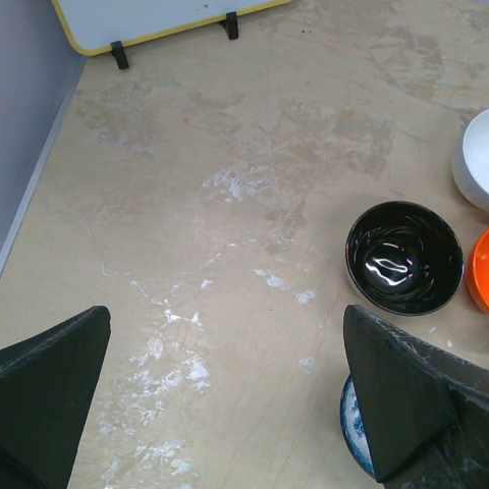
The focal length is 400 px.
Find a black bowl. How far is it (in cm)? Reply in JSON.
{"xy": [403, 252], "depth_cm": 41.0}
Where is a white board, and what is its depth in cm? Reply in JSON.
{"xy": [94, 22], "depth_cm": 45.2}
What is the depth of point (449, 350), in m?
0.41
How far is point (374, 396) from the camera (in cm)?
11.3
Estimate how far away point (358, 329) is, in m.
0.13
